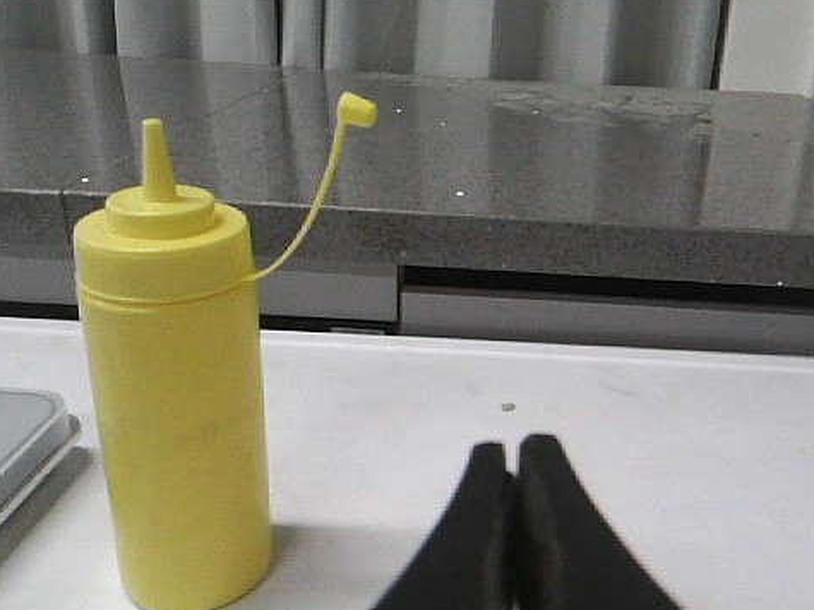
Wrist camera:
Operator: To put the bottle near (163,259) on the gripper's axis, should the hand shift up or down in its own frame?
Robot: down
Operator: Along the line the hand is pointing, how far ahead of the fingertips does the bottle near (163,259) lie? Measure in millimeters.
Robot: approx. 178 mm
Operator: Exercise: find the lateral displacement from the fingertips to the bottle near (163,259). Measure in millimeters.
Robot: left 125 mm
